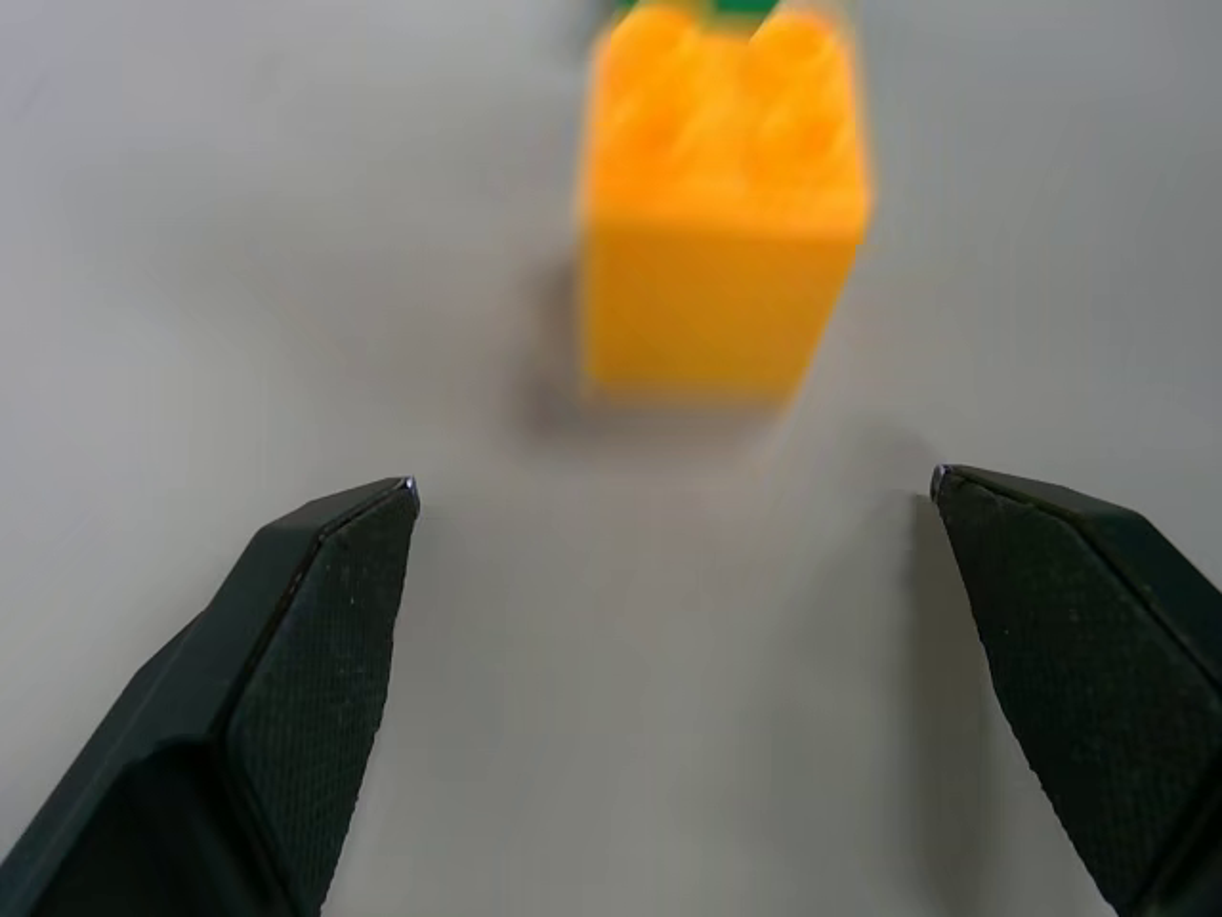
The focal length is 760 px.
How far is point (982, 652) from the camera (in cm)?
10.0
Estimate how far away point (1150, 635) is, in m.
0.062
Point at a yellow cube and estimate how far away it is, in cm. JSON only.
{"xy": [724, 201], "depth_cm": 8.6}
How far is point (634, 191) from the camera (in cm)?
8.7
